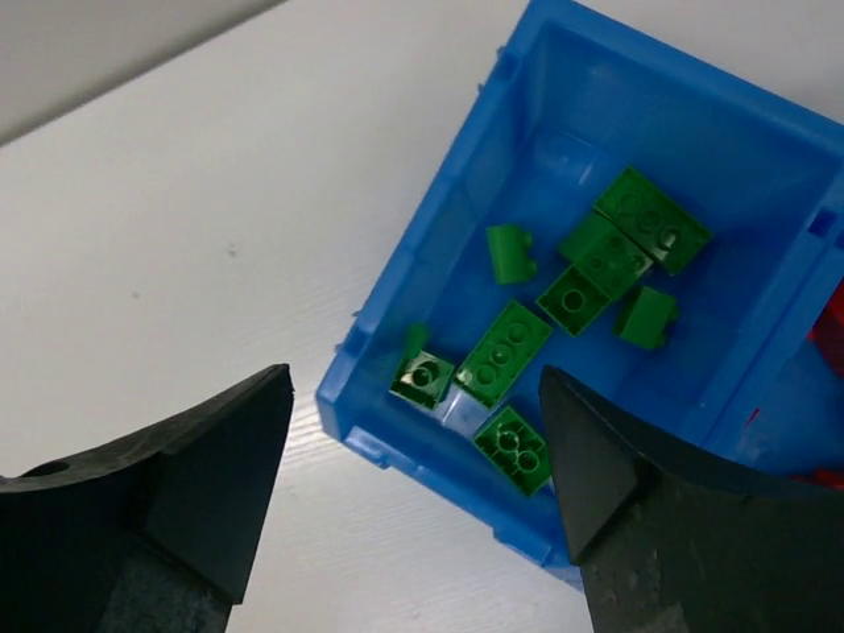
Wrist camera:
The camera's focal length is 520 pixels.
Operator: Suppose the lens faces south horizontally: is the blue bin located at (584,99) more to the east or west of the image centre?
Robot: West
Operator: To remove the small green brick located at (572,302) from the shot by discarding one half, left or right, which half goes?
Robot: Right
